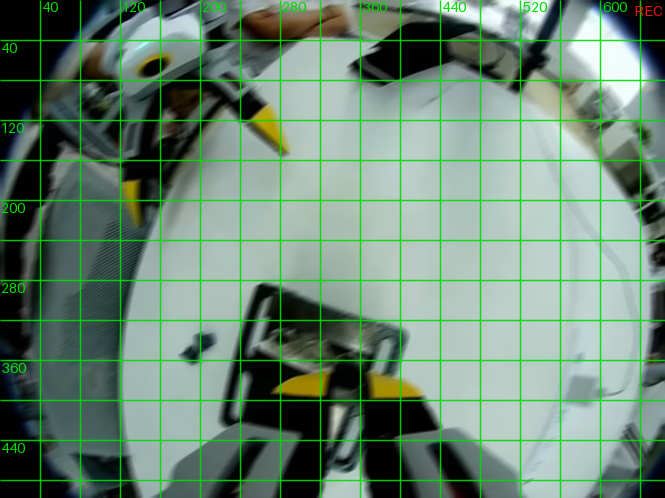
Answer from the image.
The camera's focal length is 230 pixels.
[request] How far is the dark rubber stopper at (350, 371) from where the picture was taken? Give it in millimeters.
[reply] about 114 millimetres
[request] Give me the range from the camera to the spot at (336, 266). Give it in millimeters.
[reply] about 198 millimetres
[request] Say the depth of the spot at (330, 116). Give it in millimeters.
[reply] about 254 millimetres
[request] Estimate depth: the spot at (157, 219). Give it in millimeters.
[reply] about 231 millimetres
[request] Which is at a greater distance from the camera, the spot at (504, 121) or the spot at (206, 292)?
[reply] the spot at (504, 121)
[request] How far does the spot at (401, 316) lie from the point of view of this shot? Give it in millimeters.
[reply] about 182 millimetres
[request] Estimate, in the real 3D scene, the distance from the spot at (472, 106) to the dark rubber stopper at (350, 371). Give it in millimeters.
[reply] about 386 millimetres
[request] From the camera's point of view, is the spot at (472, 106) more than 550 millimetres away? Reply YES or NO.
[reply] NO
